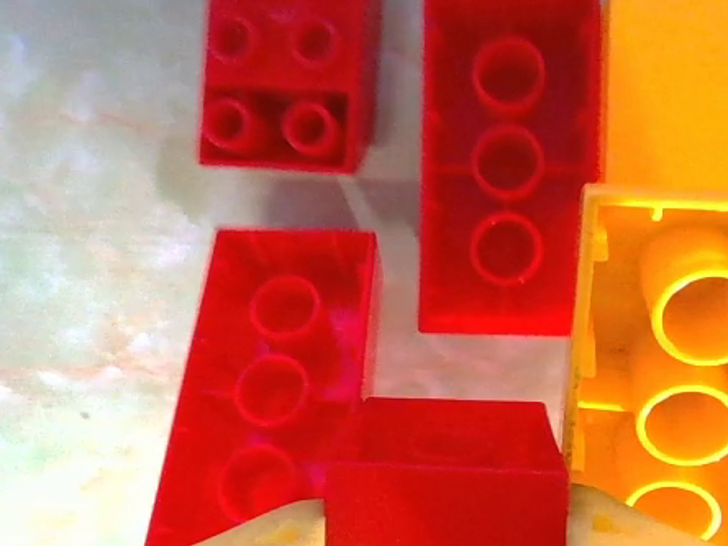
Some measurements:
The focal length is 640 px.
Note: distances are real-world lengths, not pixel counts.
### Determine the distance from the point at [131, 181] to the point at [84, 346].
4.1 cm

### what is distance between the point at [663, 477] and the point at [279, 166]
approx 8.7 cm

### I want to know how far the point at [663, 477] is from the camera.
Close to 9.1 cm.

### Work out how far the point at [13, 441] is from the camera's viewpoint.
Roughly 16.2 cm from the viewpoint.

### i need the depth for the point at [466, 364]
Its depth is about 13.9 cm.

